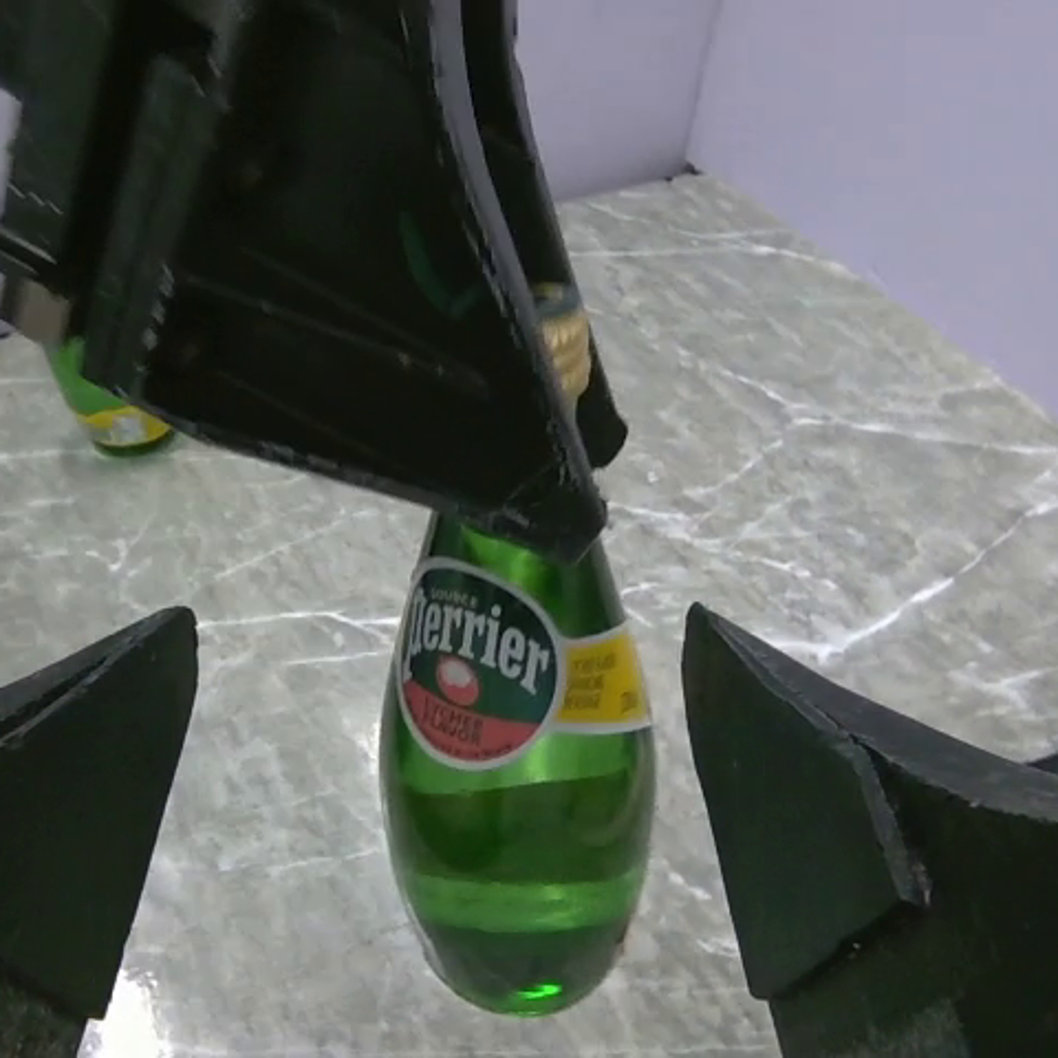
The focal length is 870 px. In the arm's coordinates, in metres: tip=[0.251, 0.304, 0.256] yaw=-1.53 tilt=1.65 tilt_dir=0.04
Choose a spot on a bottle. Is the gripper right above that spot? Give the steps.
Bottle: at (519, 728)
Spot straight below the gripper: (441, 739)
Error right in the image ≈ 0.016 m
Error up in the image ≈ 0.000 m
Image right, in the arm's axes = (cos(yaw), sin(yaw)) = (cos(-1.53), sin(-1.53)) = (0.041, -0.999)
Image up, in the arm's axes = (-sin(yaw), cos(yaw)) = (0.999, 0.041)
Move = error right × image right + error up × image up = 0.016 × (0.041, -0.999) + 0.000 × (0.999, 0.041) = (0.001, -0.016) m
New position = tip + move = (0.251, 0.304) + (0.001, -0.016) = (0.252, 0.288) m
Distance to move = √(0.001² + (-0.016)²) = 0.016 m
Lined up (within 0.02 m)? 0.016 < 0.02, so yes
